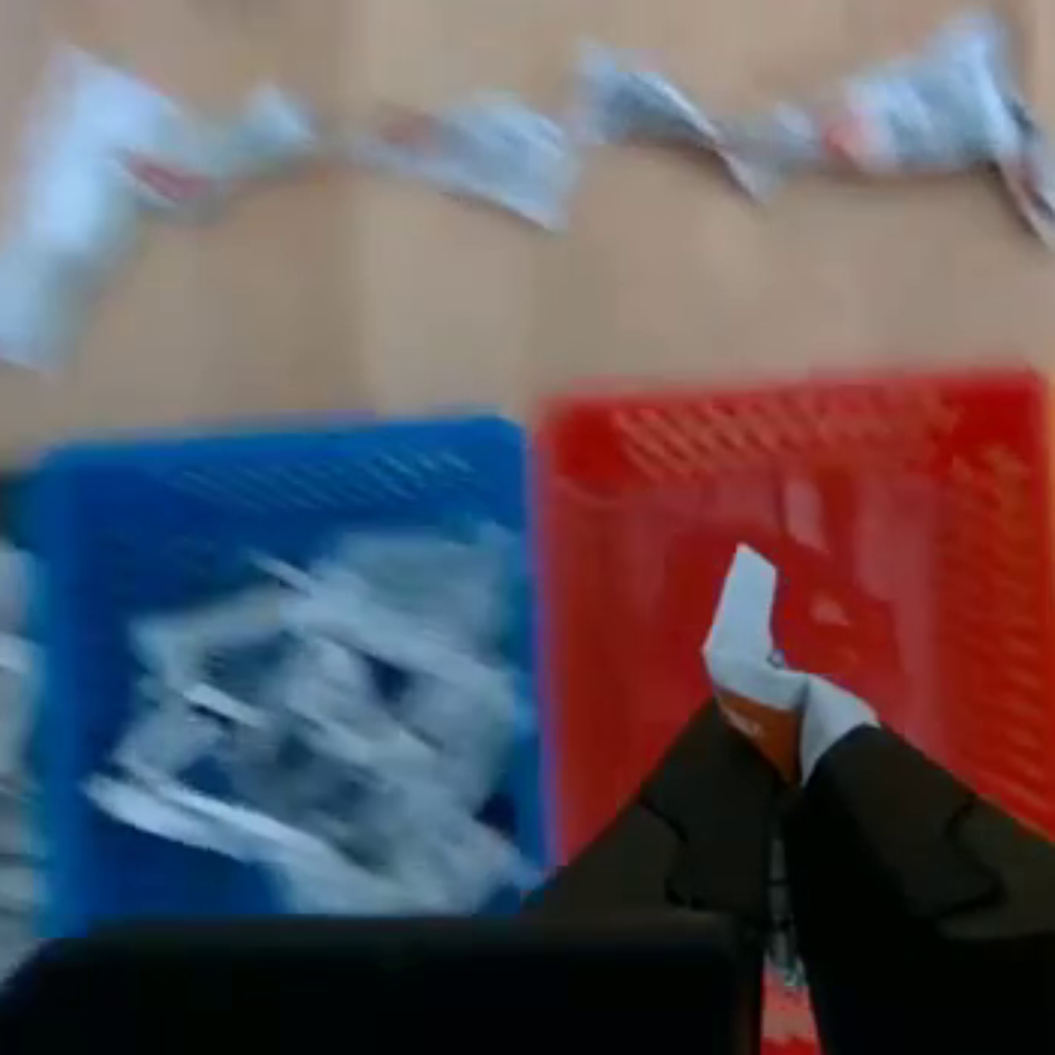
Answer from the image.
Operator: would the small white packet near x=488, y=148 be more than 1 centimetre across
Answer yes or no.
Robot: yes
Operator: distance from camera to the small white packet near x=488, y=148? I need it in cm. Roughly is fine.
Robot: approx. 27 centimetres
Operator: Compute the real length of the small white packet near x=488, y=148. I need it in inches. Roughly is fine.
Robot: approx. 2 inches
